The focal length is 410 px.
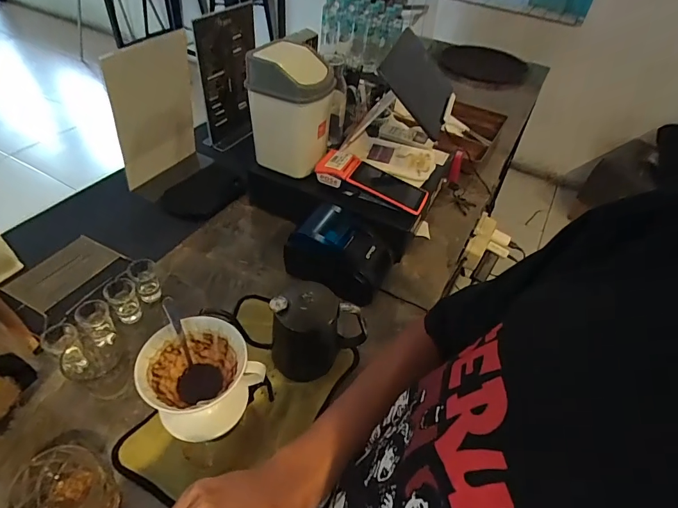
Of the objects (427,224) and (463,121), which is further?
(463,121)

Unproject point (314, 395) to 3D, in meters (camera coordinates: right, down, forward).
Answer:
(-0.036, 0.211, 0.609)

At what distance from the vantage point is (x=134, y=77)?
0.77 meters

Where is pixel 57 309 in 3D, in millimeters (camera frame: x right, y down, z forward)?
(-442, 88, 645)

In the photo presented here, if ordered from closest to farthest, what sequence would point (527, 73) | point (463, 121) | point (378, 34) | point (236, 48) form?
point (236, 48) < point (463, 121) < point (378, 34) < point (527, 73)

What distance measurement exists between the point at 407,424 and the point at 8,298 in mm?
655

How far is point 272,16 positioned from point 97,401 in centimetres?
254.5

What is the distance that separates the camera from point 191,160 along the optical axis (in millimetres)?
1042

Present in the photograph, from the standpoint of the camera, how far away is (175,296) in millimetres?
729

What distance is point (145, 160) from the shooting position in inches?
35.70

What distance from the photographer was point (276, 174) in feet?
2.72

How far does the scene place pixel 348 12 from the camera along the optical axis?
1.38m

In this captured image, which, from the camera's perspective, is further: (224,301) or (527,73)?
(527,73)

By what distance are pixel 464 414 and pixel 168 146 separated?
3.028 ft

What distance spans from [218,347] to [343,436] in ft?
0.66

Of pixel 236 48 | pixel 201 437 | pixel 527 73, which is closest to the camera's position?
pixel 201 437

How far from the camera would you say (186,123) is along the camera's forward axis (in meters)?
0.98

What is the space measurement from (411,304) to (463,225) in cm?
30.5

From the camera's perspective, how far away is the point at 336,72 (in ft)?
2.64

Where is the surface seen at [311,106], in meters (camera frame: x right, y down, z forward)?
(-0.050, -0.266, 0.736)

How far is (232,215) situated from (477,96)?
0.99m

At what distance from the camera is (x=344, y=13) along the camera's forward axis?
54.10 inches

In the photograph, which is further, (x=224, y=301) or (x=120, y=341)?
(x=224, y=301)
